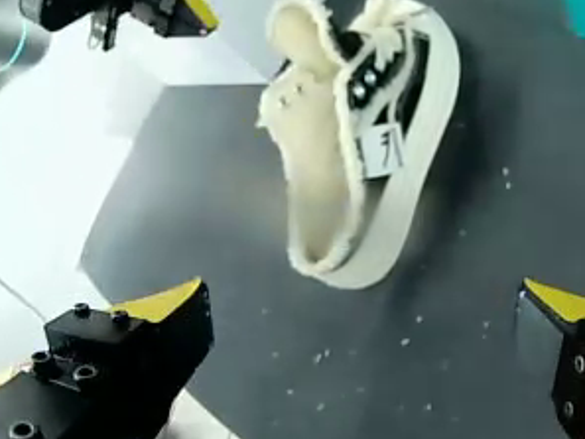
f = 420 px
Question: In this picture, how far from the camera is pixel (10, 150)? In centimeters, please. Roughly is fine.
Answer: Estimated at 131 cm.

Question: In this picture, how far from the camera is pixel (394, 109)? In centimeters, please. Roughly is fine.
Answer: Estimated at 28 cm.

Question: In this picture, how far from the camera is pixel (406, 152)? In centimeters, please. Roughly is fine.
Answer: Estimated at 29 cm.

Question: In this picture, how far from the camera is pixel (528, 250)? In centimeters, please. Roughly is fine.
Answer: Estimated at 23 cm.

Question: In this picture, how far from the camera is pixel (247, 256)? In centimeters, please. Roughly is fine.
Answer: Estimated at 41 cm.

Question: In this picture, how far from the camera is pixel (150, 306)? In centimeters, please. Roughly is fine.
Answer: Estimated at 10 cm.

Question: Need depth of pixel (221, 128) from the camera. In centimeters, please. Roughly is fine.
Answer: Approximately 56 cm.

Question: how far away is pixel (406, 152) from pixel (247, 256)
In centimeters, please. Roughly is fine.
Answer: Straight line: 19 cm.

